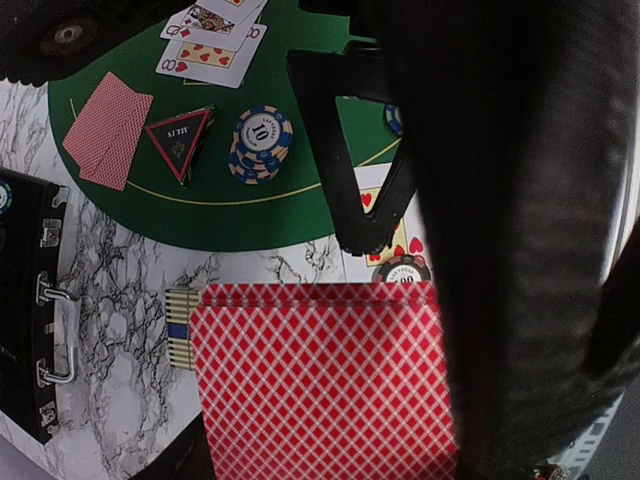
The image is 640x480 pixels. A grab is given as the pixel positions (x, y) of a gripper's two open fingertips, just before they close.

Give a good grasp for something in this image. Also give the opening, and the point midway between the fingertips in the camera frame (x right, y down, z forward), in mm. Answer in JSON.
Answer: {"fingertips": [[226, 135], [300, 165]], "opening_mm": 63, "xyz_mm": [-47, -72, 239]}

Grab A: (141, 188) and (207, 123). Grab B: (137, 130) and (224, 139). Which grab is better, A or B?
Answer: B

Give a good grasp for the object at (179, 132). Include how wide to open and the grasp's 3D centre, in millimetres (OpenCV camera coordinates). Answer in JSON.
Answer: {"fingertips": [[141, 122], [216, 150]], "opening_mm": 82, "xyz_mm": [-122, -90, 246]}

